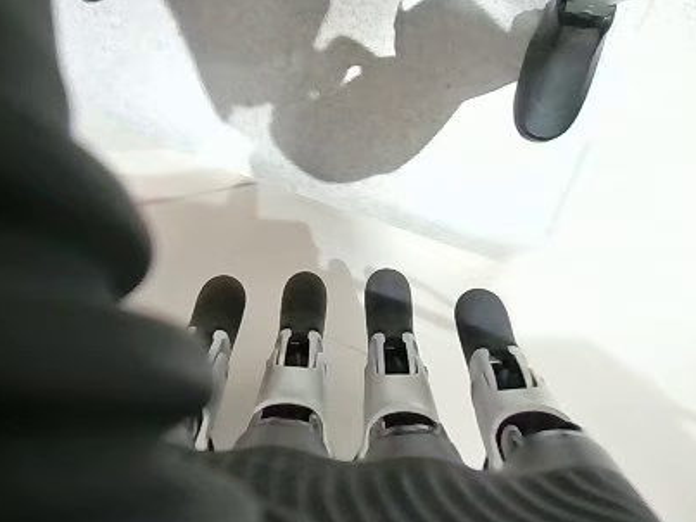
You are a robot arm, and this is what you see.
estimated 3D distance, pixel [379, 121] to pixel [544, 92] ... 15.0 centimetres
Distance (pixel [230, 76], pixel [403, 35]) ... 17.3 centimetres
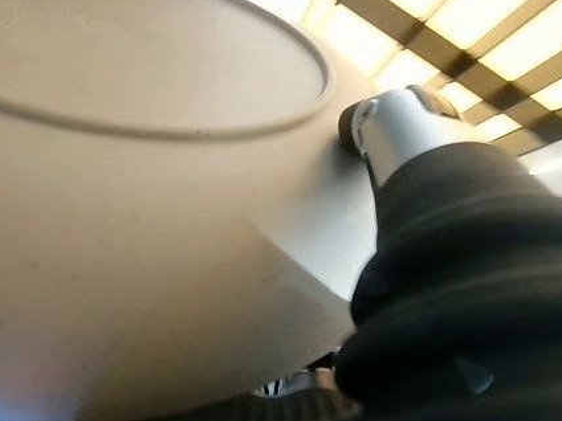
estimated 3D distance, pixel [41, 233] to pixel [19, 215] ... 0.5 centimetres
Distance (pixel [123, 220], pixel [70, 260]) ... 1.1 centimetres
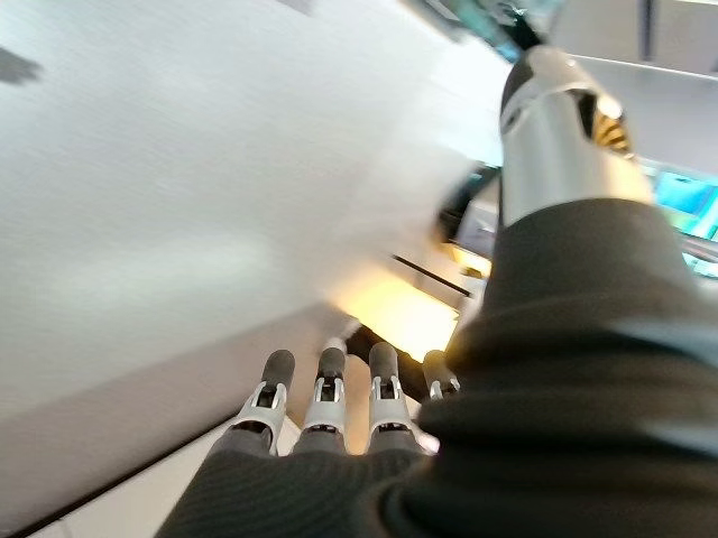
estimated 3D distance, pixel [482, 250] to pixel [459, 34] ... 90.2 centimetres
